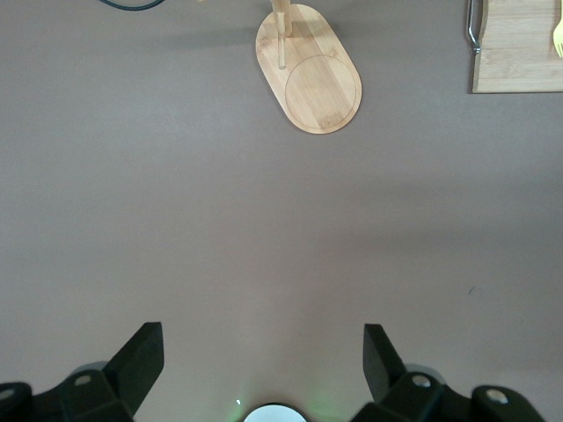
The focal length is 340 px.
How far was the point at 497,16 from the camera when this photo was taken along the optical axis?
0.536 meters

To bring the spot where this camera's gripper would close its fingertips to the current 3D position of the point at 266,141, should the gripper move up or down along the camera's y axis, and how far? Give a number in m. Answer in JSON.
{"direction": "up", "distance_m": 0.193}

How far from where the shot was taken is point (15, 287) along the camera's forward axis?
0.677 metres

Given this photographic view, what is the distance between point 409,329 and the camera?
66.3 cm

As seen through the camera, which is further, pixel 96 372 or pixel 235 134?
pixel 235 134

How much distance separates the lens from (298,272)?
64.9 centimetres

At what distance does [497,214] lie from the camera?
61.4 centimetres

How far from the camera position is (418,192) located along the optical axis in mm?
611

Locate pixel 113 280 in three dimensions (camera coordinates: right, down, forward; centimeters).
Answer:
(-33.6, 12.8, 66.6)

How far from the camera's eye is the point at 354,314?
66.1 cm

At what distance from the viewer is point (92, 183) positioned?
62.9 centimetres

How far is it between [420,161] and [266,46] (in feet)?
1.078

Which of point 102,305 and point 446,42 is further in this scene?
point 102,305

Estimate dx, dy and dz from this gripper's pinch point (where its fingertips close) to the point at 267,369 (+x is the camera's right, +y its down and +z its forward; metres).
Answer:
(-0.023, 0.253, 0.528)

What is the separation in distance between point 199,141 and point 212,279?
25.9 centimetres

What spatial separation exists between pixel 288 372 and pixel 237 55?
60.9cm

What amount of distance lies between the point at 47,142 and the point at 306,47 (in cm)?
49.4

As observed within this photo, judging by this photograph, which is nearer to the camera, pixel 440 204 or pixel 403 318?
pixel 440 204

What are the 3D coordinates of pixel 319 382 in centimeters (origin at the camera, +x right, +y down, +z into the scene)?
(7.2, 34.4, 69.3)

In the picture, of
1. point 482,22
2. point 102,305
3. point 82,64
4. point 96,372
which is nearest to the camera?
point 96,372

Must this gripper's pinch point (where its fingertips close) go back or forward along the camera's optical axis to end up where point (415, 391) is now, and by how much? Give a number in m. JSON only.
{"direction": "back", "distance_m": 0.064}

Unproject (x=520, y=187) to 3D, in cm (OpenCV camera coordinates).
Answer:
(42.1, -4.8, 60.3)

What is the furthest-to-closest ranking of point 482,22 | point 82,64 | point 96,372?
point 82,64, point 482,22, point 96,372

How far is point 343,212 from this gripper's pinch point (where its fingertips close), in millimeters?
479

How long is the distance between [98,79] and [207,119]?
0.202m

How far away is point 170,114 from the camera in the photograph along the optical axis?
1.971 ft

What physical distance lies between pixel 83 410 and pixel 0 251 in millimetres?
757
